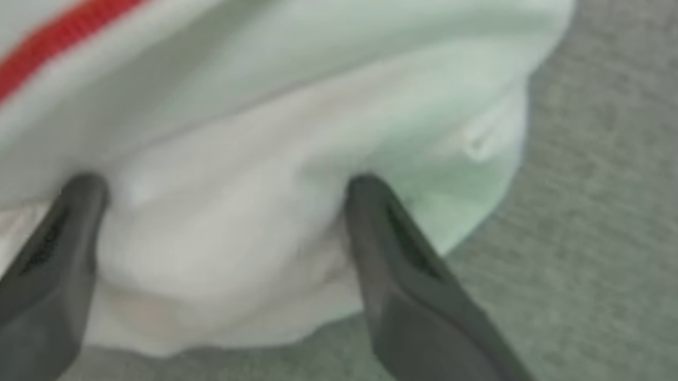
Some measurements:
Query: Tell me the distance from the viewpoint to point [289, 300]. A rough figure will do.
Result: 10 centimeters
Query: Say the depth of point [168, 330]. A rough figure will do.
Result: 9 centimeters
Query: Report the point-to-point distance between the bunched white sleeve at [272, 128] and point [168, 330]. A rough figure will do.
Result: 4 centimeters
Query: what's the real distance point [289, 300] to point [628, 143]
A rough figure will do.
Result: 6 centimeters
Query: What depth does the camera see the bunched white sleeve at [272, 128] at? A rough figure will do.
Result: 9 centimeters
